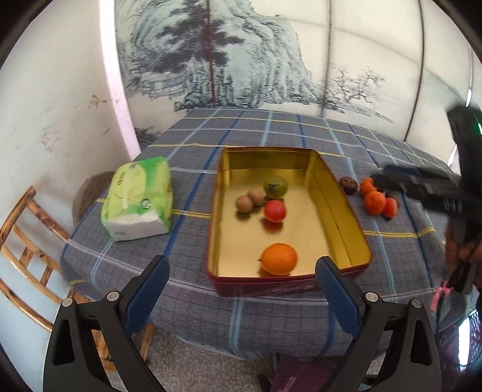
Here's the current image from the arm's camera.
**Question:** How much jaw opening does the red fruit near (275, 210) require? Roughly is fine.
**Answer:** Probably around 3 cm.

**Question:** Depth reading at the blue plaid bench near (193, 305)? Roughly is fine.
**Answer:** Its depth is about 18 cm.

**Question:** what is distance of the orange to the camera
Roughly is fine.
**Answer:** 18 cm from the camera.

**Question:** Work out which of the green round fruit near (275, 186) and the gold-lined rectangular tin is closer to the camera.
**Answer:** I'd say the gold-lined rectangular tin.

